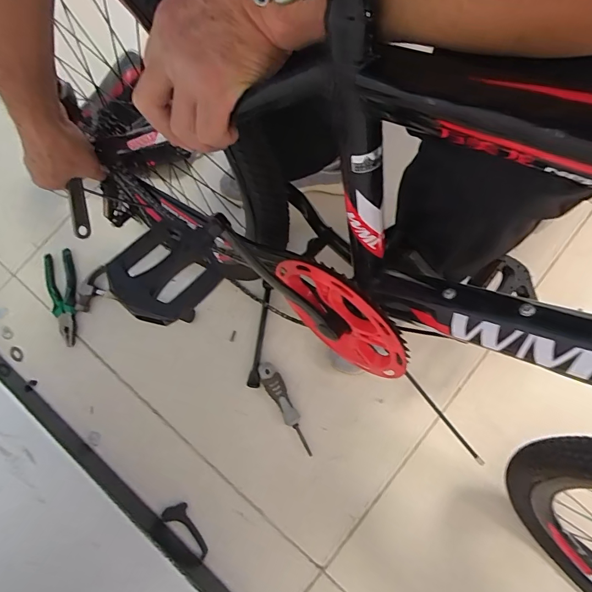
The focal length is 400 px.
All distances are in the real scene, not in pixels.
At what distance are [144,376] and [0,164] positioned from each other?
2.782 feet

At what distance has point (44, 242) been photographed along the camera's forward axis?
793 mm

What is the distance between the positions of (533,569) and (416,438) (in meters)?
0.243

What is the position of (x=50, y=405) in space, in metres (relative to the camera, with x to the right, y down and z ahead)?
(-0.440, 0.196, 0.714)

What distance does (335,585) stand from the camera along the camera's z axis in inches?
24.60

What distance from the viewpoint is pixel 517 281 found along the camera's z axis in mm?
531

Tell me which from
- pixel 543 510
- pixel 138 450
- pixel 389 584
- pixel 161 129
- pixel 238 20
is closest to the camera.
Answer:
pixel 238 20

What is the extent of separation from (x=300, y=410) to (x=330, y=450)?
0.083m

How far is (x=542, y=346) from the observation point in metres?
0.287

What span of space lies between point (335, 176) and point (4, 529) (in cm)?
70.5

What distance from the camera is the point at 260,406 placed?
68.6 cm

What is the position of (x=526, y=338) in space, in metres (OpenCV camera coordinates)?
(0.171, 0.031, 0.295)

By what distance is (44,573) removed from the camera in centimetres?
51.8

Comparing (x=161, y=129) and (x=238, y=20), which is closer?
(x=238, y=20)

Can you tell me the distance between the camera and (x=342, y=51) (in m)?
0.231

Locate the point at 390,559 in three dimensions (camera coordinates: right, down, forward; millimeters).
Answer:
(150, 419, 634)

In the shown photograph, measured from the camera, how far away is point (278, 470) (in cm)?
66.7

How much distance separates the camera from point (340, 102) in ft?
0.859

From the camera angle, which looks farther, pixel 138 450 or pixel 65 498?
pixel 138 450

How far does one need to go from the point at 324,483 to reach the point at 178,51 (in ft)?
2.072

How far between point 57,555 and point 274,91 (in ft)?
2.073

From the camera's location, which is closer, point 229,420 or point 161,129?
point 161,129

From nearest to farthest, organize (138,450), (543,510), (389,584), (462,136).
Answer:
(462,136), (543,510), (389,584), (138,450)
